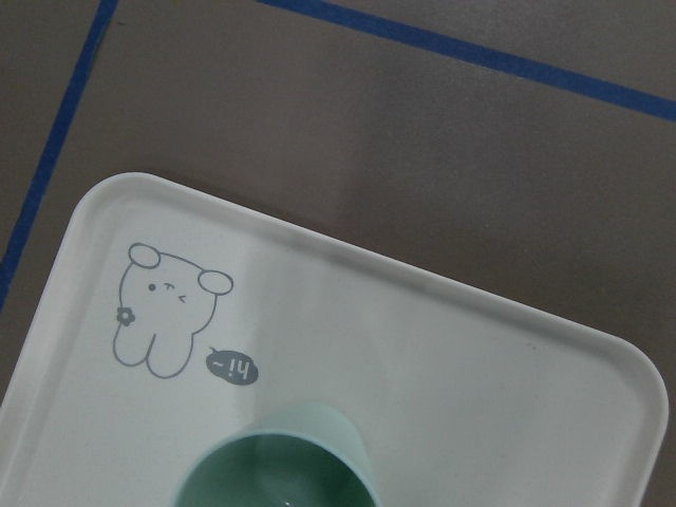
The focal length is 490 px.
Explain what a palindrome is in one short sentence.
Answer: A palindrome is a word or phrase that reads the same forwards and backwards.
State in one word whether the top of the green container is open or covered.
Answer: Open
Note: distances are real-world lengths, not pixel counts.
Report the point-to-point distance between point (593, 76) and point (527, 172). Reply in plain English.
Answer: Looks like 6.0 cm.
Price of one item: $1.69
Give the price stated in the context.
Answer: $1.69
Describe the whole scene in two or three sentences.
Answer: A white tray with rounded corners rests on a dull brownish-grey surface marked with blue lines. A pale green cup sits on the tray near the bottom of the view. The tray is decorated with a simple grey drawing of a winking animal and a small speech bubble.
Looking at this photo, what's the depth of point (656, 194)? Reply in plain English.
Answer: Somewhere near 24.5 cm.
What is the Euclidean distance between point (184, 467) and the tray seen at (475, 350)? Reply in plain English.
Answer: Best guess: 16.1 cm.
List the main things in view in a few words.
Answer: White tray, green cup, blue lines
